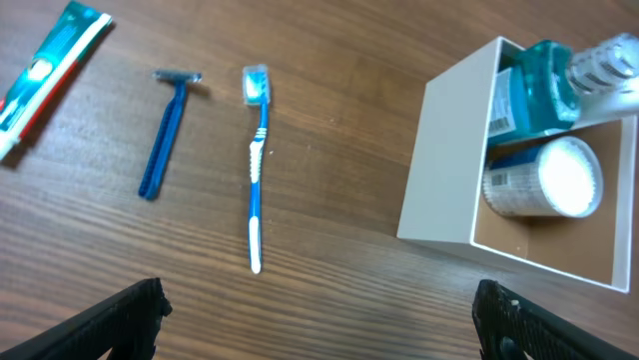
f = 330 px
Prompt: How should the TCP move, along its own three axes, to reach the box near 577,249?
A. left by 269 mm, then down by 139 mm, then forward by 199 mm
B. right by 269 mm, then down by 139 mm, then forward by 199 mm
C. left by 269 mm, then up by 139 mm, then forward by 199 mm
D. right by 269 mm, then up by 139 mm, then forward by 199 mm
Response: B. right by 269 mm, then down by 139 mm, then forward by 199 mm

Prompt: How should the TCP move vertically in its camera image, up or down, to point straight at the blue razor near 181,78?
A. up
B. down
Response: A. up

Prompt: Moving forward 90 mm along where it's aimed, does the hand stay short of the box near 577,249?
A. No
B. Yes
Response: B. Yes

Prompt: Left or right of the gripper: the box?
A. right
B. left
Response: A. right

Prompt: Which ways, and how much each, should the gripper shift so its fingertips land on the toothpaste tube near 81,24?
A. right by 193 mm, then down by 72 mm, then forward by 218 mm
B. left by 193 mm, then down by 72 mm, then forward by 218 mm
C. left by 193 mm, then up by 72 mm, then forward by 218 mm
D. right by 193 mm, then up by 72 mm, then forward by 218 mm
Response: C. left by 193 mm, then up by 72 mm, then forward by 218 mm

